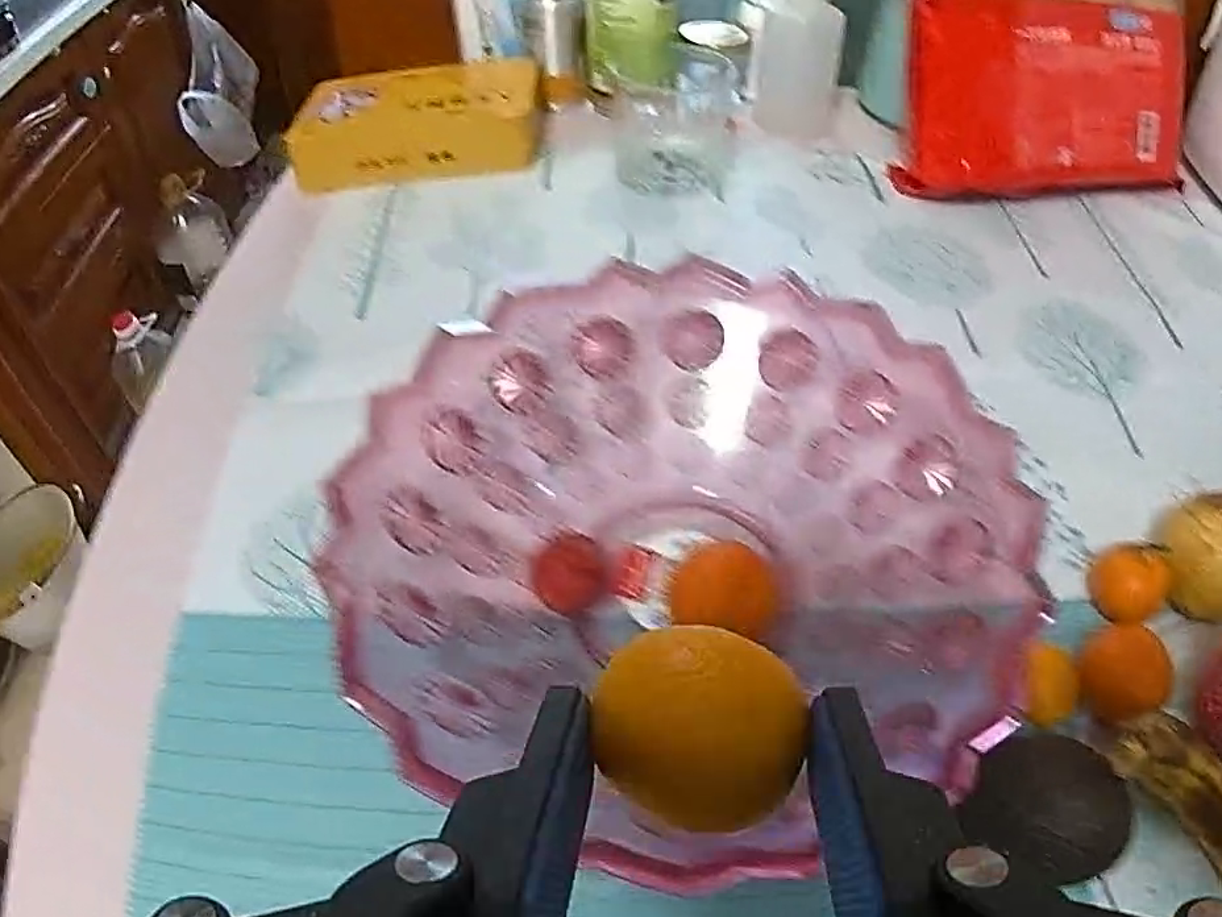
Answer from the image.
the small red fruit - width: 3.3 centimetres
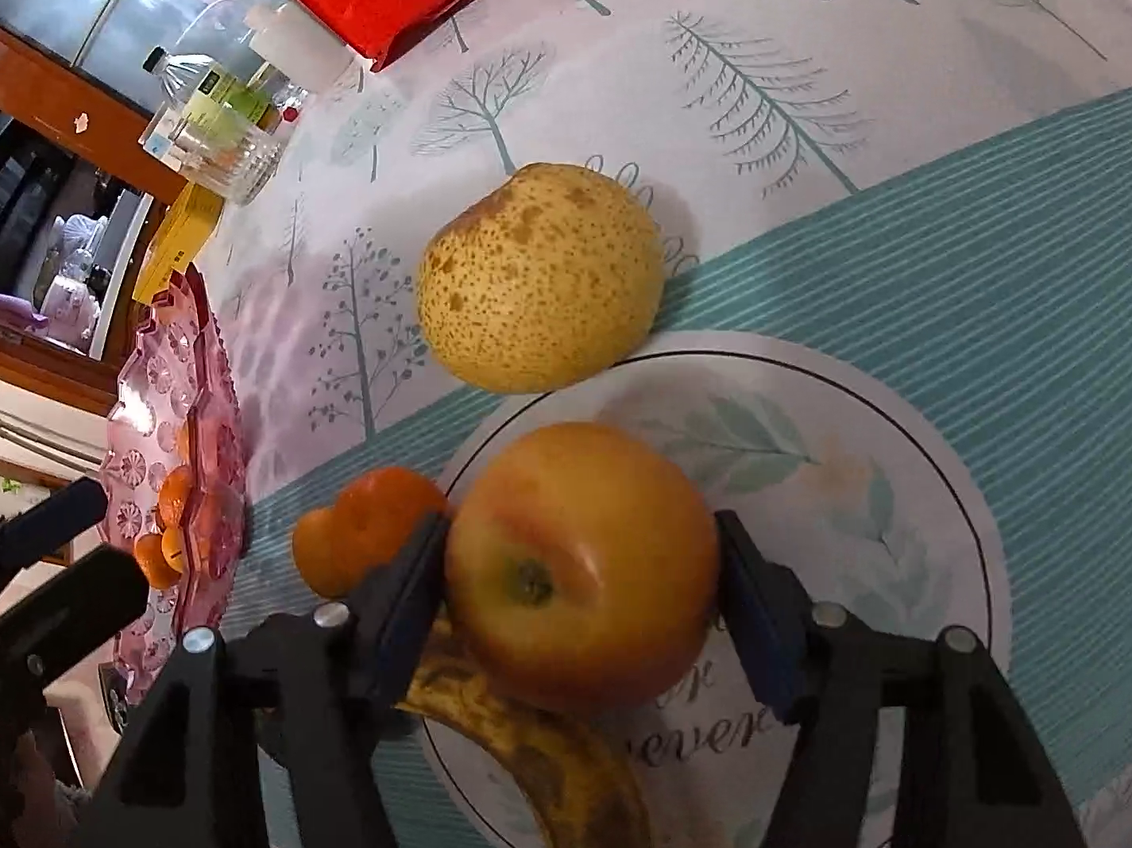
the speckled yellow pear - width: 7.0 centimetres
